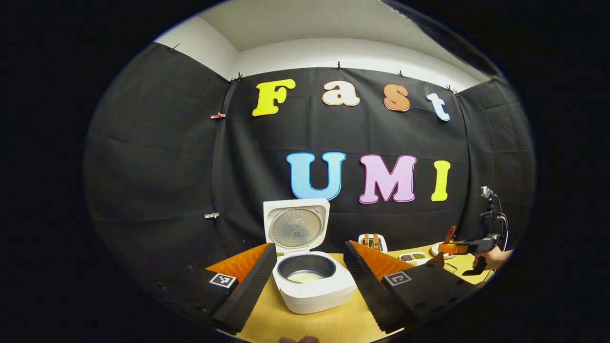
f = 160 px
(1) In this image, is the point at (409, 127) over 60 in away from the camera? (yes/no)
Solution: No.
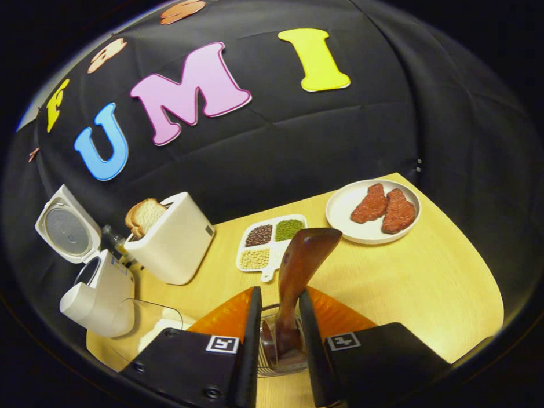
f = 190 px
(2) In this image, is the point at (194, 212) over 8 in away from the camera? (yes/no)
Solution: Yes.
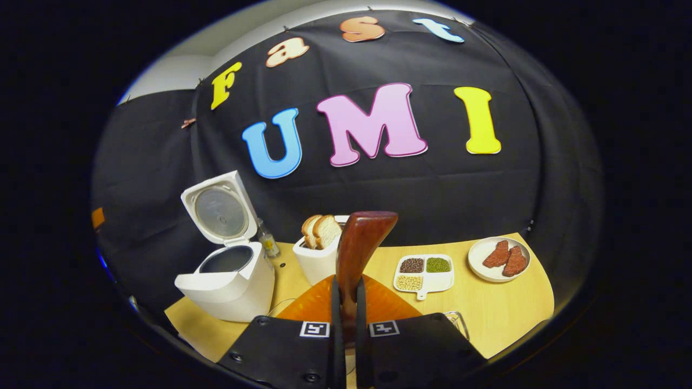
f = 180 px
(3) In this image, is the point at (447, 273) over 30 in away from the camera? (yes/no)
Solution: No.
